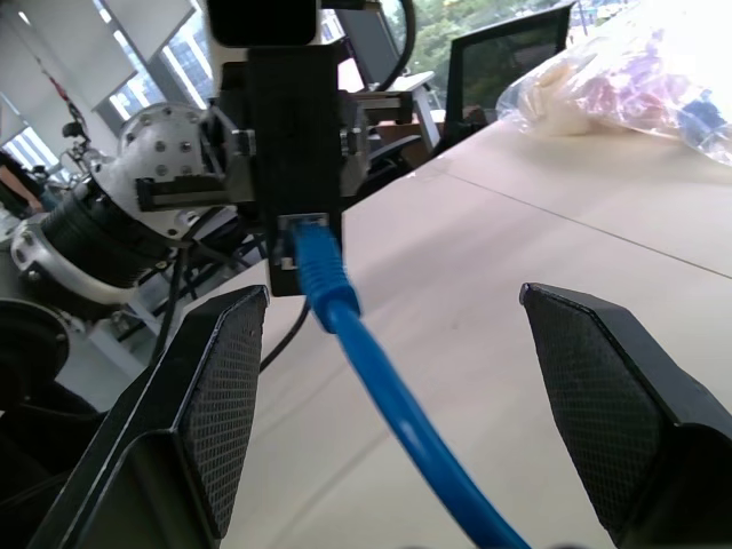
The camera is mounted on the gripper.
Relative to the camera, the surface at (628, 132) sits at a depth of 16.8 in.
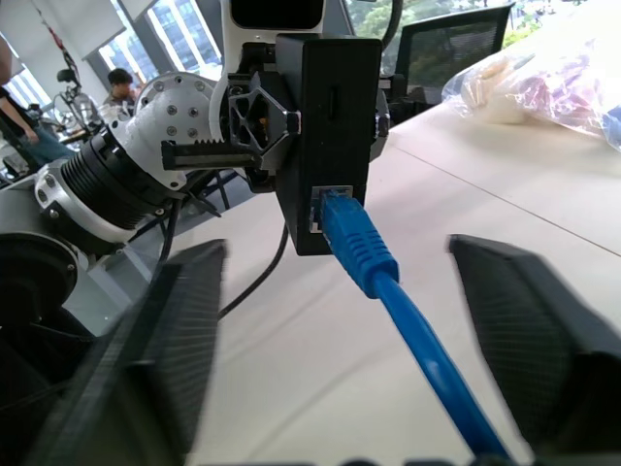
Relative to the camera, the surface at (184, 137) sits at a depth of 8.8 in.
